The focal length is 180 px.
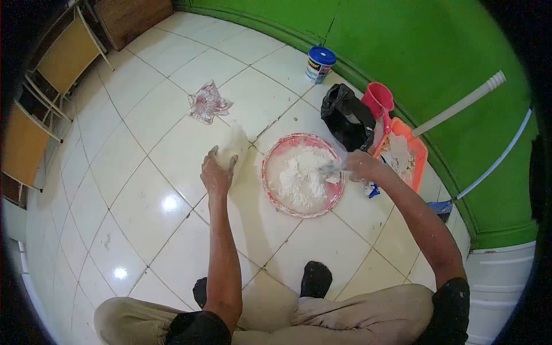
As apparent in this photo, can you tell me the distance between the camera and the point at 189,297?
464 millimetres

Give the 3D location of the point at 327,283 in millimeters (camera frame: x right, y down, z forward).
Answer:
(179, 346, 498)

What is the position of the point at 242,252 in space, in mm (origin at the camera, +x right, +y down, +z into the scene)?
(-100, 234, 527)

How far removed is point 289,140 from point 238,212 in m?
0.301

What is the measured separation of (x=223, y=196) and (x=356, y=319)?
40.4 cm

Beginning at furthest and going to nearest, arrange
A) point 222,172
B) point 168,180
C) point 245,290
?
1. point 168,180
2. point 245,290
3. point 222,172

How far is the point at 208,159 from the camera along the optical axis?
0.449 meters

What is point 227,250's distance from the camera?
1.190ft

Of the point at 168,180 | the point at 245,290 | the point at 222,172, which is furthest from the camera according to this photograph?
the point at 168,180

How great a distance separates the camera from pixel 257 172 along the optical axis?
583 mm

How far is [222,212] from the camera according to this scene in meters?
0.397

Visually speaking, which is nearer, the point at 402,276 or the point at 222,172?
the point at 222,172

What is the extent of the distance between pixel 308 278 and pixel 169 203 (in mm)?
518

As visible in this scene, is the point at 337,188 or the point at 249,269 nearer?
the point at 249,269

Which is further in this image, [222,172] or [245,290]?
[245,290]

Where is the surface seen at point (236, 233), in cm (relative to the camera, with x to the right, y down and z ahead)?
(-11.9, 17.4, 54.2)

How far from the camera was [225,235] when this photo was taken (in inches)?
14.93

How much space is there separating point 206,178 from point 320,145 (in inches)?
16.01

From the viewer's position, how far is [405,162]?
25.09 inches

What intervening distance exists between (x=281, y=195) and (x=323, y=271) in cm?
29.2

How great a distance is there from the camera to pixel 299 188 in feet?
1.873

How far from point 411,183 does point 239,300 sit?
819 mm

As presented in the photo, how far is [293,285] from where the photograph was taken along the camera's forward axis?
0.503 meters
